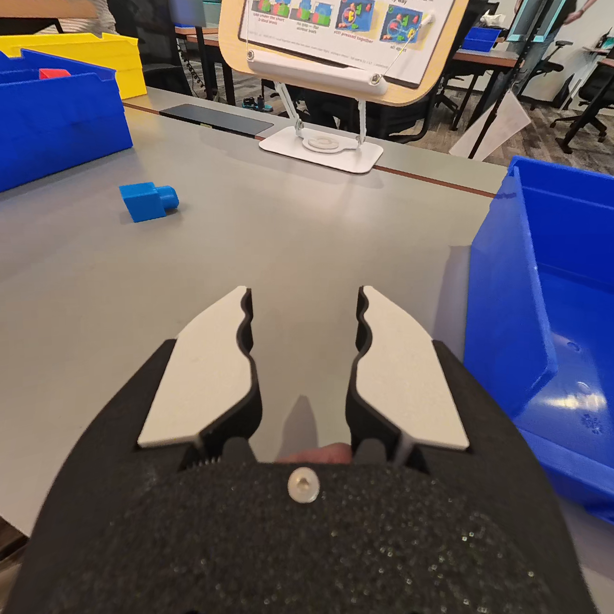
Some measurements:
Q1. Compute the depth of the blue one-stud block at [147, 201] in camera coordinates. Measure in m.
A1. 0.31 m

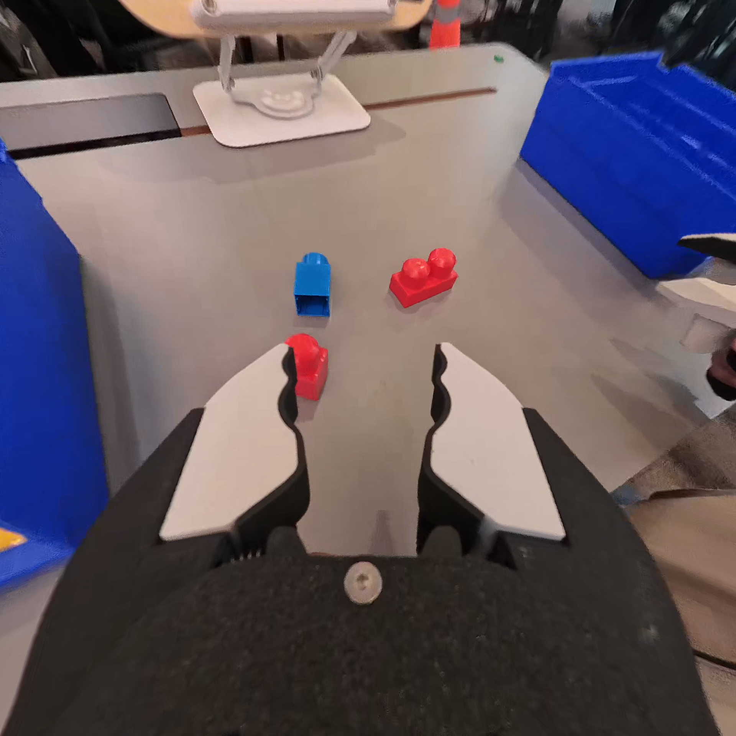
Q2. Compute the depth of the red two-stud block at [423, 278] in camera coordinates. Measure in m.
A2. 0.29 m

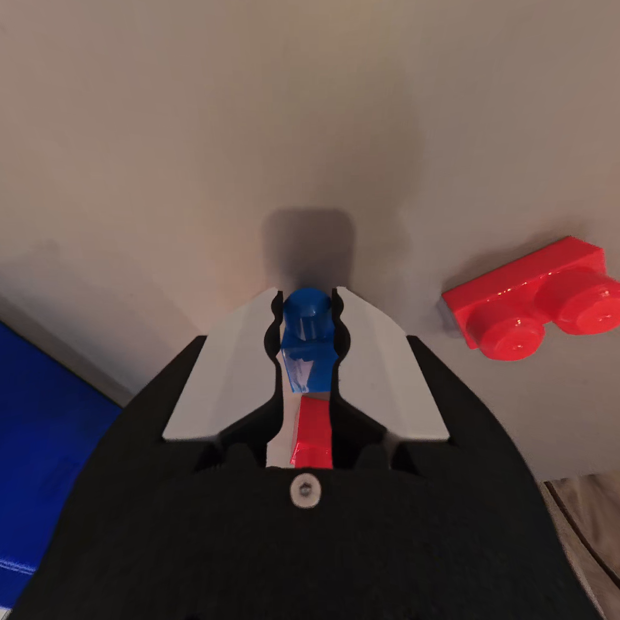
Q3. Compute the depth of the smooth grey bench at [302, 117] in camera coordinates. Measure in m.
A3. 0.11 m

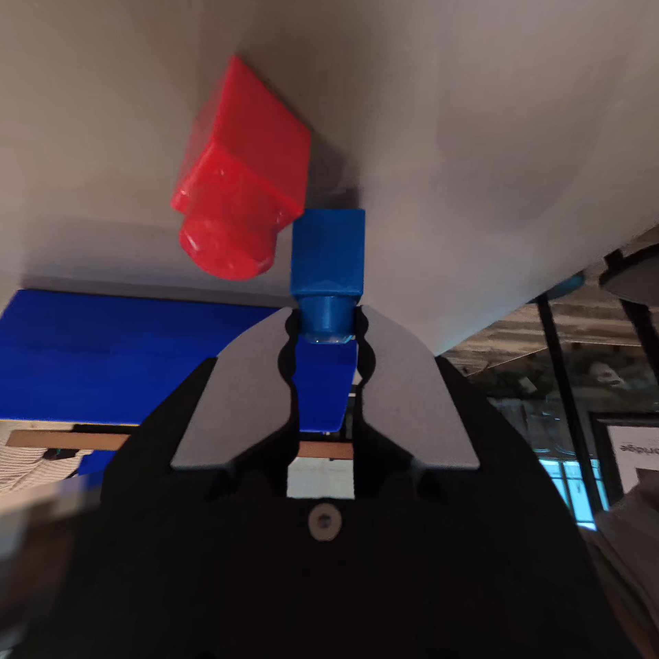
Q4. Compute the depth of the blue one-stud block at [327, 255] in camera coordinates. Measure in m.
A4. 0.12 m

